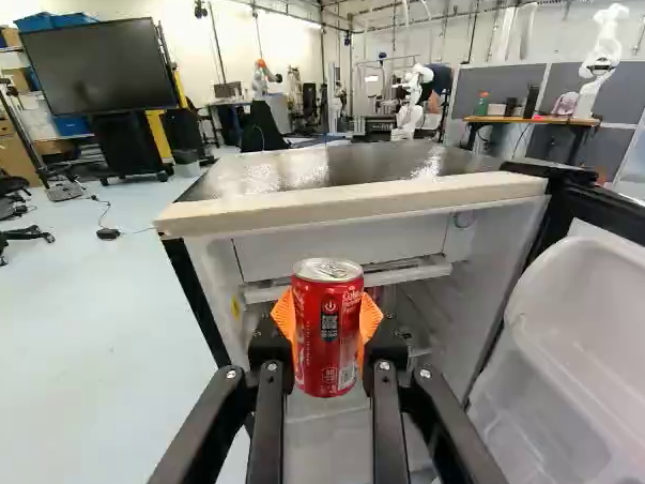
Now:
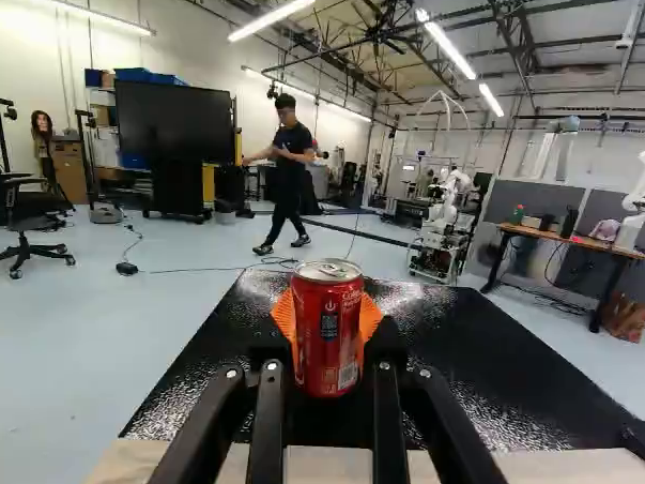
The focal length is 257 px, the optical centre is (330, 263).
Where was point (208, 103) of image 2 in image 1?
[130, 38]
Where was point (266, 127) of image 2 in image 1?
[205, 56]
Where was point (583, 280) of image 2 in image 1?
[546, 158]
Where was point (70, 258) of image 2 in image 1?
[48, 236]
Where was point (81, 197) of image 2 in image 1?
[32, 178]
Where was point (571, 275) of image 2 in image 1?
[536, 156]
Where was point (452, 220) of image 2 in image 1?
[420, 122]
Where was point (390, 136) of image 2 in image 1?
[347, 43]
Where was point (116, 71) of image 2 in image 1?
[16, 23]
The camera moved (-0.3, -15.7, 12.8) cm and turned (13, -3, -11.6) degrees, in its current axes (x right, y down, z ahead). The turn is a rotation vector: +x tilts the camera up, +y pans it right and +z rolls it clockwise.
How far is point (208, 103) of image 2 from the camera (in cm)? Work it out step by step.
In image 1: (130, 38)
Lens distortion: too large to triangulate
Depth ≈ 322.8 cm
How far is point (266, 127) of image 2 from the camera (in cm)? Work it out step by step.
In image 1: (205, 56)
Lens distortion: small
With the camera's turn undone = (205, 56) rotated by (-13, 3, 11.6) degrees = (269, 125)
Parallax in x = 269 - 266 = 3 px, too small to triangulate
Depth ≈ 659.9 cm
